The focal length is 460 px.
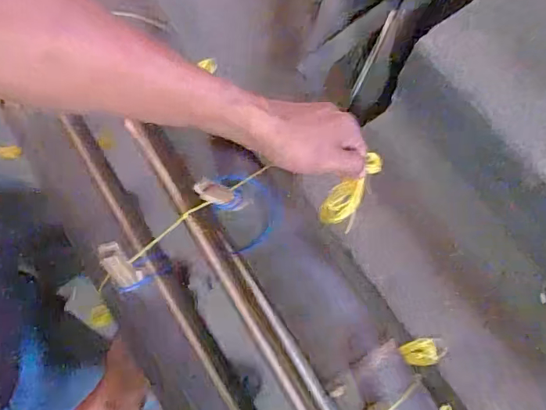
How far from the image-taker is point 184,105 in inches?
11.92

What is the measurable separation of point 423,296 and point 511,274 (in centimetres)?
19.3

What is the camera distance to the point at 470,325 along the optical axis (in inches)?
40.94

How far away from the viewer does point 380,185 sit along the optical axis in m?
1.062

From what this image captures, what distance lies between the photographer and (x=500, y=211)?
99.2cm

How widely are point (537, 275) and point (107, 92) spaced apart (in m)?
0.990

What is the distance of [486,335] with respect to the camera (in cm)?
102.4

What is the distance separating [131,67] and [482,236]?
940mm

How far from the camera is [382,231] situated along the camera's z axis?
1096 millimetres

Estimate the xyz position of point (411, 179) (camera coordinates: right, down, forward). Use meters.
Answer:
(0.312, -0.058, 1.039)

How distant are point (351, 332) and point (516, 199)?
0.792 metres

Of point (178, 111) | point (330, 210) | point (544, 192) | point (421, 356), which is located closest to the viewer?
point (178, 111)

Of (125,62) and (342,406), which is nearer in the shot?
(125,62)

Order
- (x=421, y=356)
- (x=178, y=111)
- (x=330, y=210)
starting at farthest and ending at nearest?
(x=421, y=356) > (x=330, y=210) > (x=178, y=111)

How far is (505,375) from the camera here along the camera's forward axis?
3.250 feet

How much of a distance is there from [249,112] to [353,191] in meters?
0.124

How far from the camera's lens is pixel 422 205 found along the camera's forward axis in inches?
41.21

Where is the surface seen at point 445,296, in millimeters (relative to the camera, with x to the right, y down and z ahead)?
(397, 210, 1057)

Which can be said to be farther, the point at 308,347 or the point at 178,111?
the point at 308,347

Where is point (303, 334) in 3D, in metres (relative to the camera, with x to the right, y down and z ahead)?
(0.023, 0.097, 0.345)

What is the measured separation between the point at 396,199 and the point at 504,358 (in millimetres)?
415

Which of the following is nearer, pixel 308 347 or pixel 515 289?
pixel 308 347

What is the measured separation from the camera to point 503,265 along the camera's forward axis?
1.007 metres
